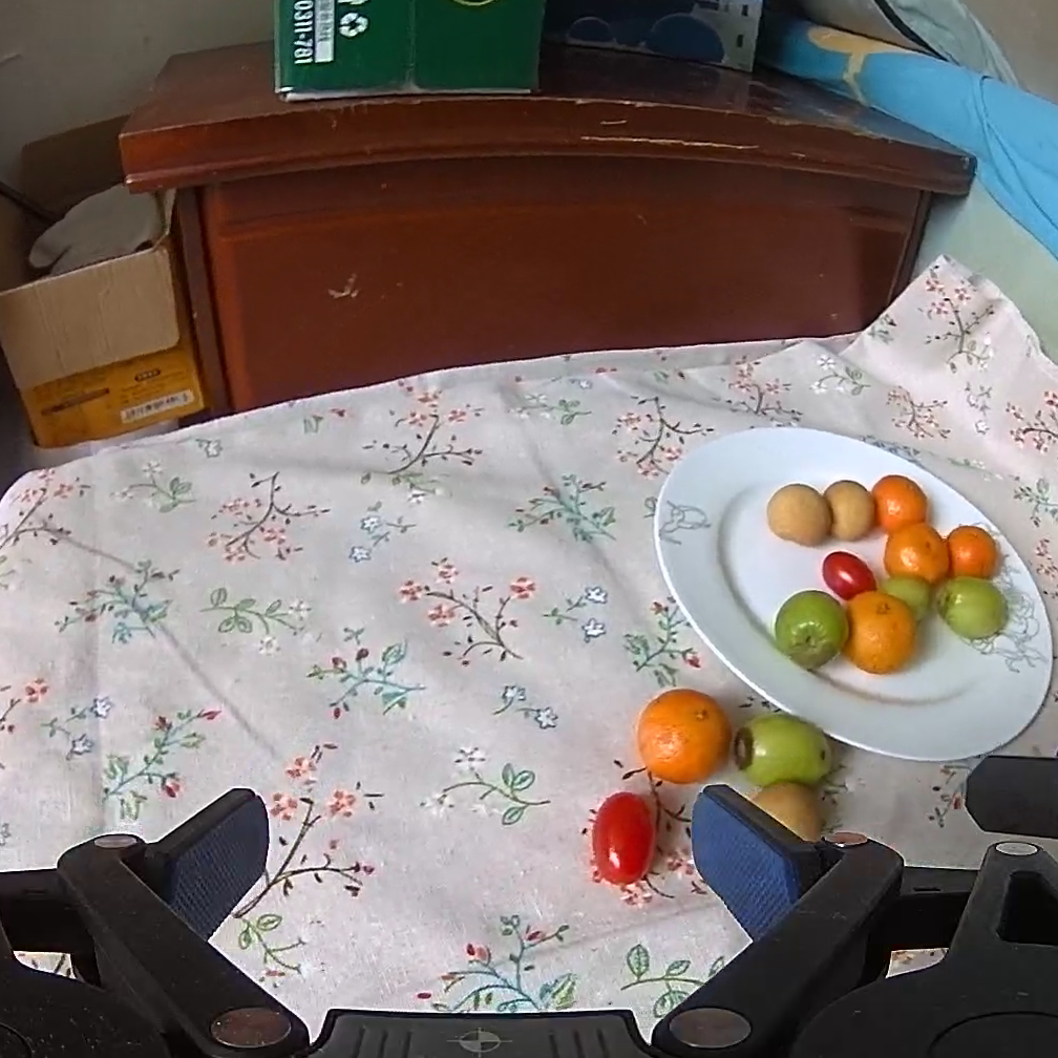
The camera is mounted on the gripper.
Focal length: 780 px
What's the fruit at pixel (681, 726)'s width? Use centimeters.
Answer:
3.3 cm
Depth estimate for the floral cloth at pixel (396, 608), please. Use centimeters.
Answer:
31.7 cm
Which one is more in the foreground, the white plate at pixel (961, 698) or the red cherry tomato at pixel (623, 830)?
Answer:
the red cherry tomato
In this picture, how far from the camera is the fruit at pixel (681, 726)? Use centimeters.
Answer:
25.5 cm
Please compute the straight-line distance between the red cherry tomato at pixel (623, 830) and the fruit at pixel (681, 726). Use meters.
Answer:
0.041 m
